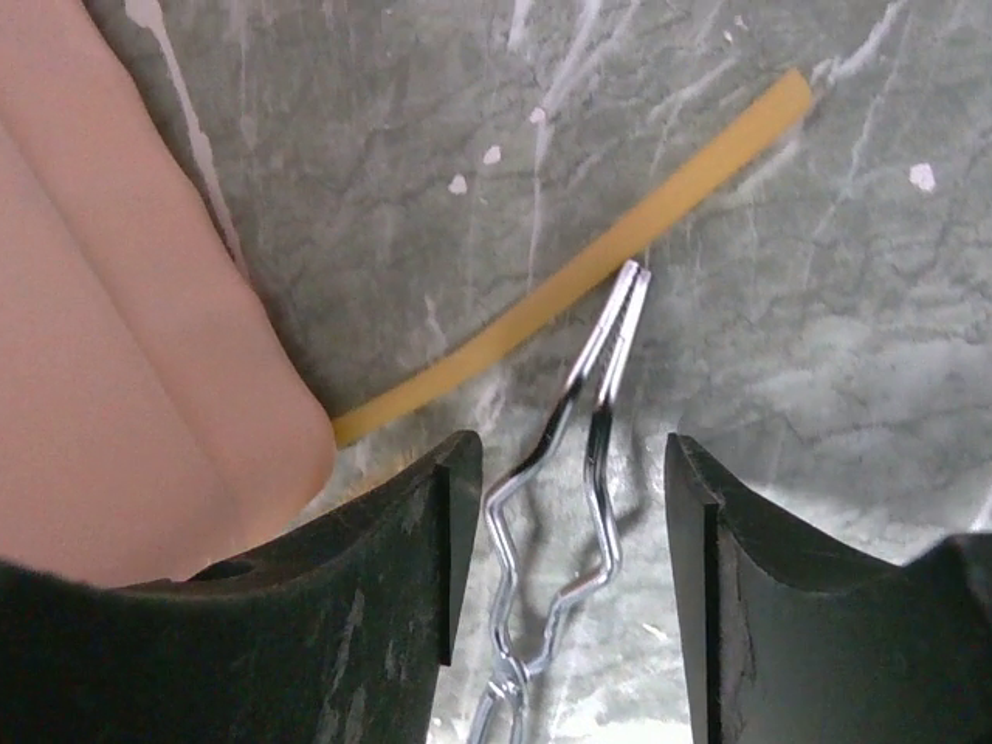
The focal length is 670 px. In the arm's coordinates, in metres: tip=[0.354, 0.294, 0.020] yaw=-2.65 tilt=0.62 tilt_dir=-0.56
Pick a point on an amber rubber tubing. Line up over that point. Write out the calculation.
Amber rubber tubing: at (780, 107)
Spot straight below the gripper: (589, 433)
Offset right in the image ≈ 0.037 m
Offset up in the image ≈ 0.072 m
Image right, in the arm's axes = (cos(yaw), sin(yaw)) = (cos(-2.65), sin(-2.65)) = (-0.882, -0.472)
Image up, in the arm's axes = (-sin(yaw), cos(yaw)) = (0.472, -0.882)
Move = offset right · image right + offset up · image up = 0.037 · (-0.882, -0.472) + 0.072 · (0.472, -0.882) = (0.001, -0.081) m
New position = tip + move = (0.354, 0.294) + (0.001, -0.081) = (0.355, 0.213) m
Length of the move = √(0.001² + (-0.081)²) = 0.081 m
Already lined up (within 0.02 m)? 0.081 ≥ 0.02, so no
